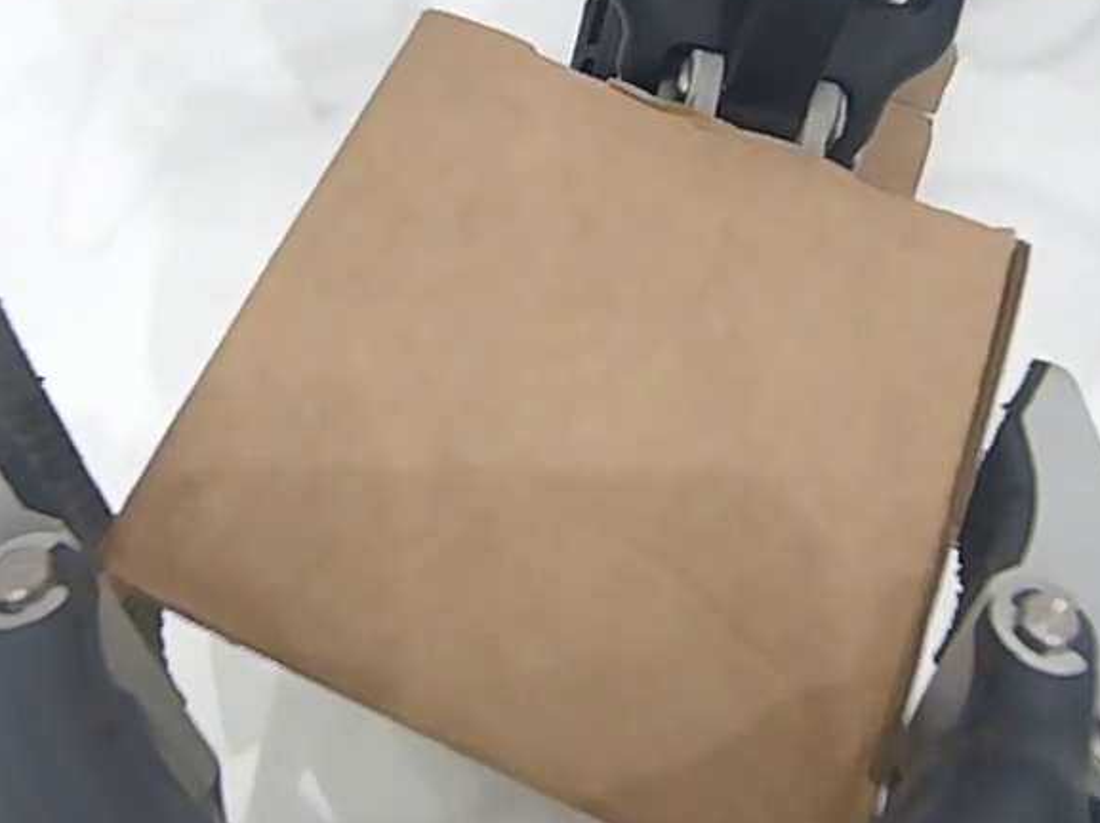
Not the length, the width: how wide is the carton at (570, 463) in inches? Number only.
3.1

In this picture, how far from the camera is the carton at (570, 463) in inches? Number only.
3.8

